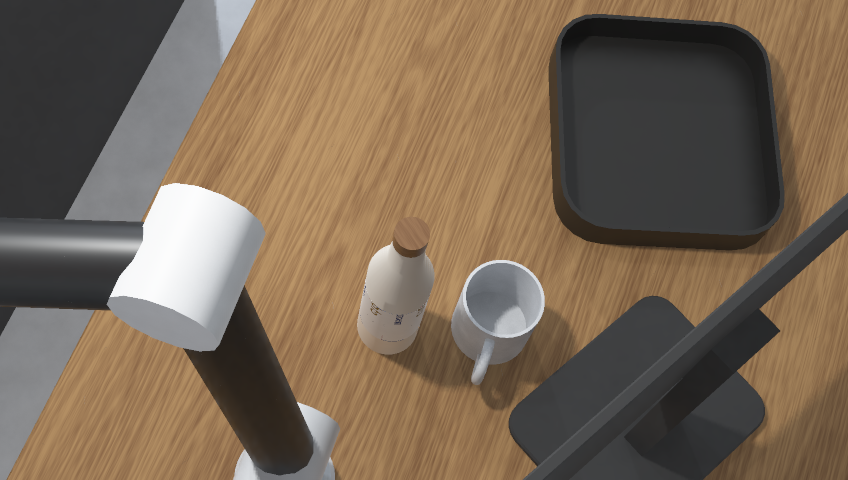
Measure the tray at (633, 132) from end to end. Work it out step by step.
Actual size ≈ 24.1 cm
Endpoints: (551, 132), (777, 132)
Size in the image = 777 - 551 = 226 px
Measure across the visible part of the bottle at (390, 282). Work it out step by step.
Actual size ≈ 5.7 cm
Endpoints: (367, 275), (429, 295)
Size in the image = √((429 - 367)² + (295 - 275)²) = 65 px
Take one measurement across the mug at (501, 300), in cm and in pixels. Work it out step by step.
Actual size ≈ 10.6 cm
Endpoints: (469, 357), (522, 265)
Size in the image = √((522 - 469)² + (357 - 265)²) = 106 px
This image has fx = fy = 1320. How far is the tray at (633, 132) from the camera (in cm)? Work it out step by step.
Distance = focal length × actual size / size in the image = 1320 × 24.1 / 226 = 140.8 cm
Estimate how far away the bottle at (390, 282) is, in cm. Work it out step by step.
Distance = focal length × actual size / size in the image = 1320 × 5.7 / 65 = 115.8 cm
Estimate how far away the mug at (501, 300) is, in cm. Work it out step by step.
Distance = focal length × actual size / size in the image = 1320 × 10.6 / 106 = 132.0 cm
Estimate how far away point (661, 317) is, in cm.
132.5
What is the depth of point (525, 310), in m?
1.305
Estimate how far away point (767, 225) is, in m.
1.346
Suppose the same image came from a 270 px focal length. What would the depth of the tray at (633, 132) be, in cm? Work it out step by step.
Distance = focal length × actual size / size in the image = 270 × 24.1 / 226 = 28.8 cm
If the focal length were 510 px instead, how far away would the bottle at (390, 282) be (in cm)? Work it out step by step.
Distance = focal length × actual size / size in the image = 510 × 5.7 / 65 = 44.7 cm
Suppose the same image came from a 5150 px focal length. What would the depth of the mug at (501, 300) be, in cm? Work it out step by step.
Distance = focal length × actual size / size in the image = 5150 × 10.6 / 106 = 515.0 cm
